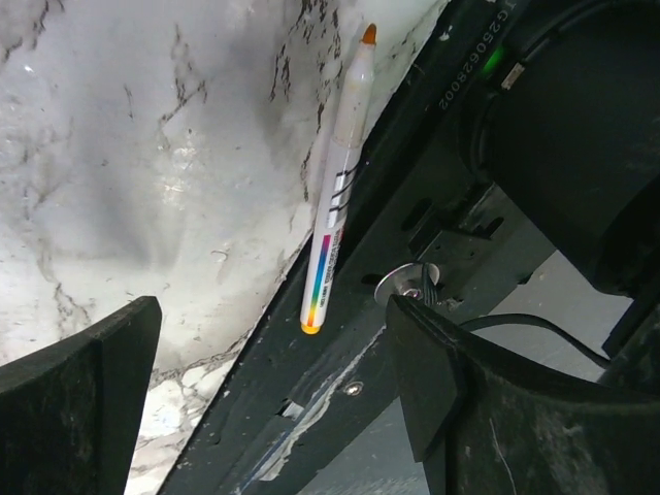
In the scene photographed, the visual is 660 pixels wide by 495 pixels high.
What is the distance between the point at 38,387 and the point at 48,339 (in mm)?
107

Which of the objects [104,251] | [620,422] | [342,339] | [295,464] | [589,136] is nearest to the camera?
[620,422]

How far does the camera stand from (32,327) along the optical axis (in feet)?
0.510

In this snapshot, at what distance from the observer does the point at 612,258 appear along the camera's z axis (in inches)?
4.53

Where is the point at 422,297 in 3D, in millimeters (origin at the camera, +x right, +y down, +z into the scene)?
(43, 24, 214)

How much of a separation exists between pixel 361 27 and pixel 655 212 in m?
0.083

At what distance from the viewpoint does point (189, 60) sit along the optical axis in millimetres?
111

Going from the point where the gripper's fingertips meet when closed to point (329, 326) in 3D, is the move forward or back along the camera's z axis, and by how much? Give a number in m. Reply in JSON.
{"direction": "forward", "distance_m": 0.070}

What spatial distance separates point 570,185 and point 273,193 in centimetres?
8.6

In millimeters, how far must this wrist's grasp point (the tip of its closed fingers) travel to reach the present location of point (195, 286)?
40

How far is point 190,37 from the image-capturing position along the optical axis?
107mm

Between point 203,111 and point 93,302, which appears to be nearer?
point 203,111

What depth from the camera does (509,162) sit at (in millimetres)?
127

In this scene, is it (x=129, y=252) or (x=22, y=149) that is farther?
(x=129, y=252)

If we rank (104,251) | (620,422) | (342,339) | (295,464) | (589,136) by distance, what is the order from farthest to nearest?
1. (295,464)
2. (342,339)
3. (104,251)
4. (589,136)
5. (620,422)

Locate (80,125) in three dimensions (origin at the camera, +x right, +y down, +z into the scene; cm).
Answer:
(-6.6, -3.2, 11.2)

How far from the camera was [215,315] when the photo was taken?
0.605 ft

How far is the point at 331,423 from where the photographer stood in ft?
0.965

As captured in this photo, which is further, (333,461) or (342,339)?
(333,461)

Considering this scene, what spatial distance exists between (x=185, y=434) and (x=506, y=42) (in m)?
0.246

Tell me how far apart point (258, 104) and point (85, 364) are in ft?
0.265

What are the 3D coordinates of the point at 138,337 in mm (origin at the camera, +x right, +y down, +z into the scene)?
(-54, 26, 122)

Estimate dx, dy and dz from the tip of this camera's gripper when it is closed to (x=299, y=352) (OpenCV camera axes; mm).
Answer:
(3, 34, 79)

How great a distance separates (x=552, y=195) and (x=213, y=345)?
149 mm

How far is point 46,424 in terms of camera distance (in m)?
0.075

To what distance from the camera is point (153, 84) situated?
112mm

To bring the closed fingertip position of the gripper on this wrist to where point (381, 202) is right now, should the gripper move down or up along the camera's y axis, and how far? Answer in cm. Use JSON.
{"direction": "up", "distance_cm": 3.6}
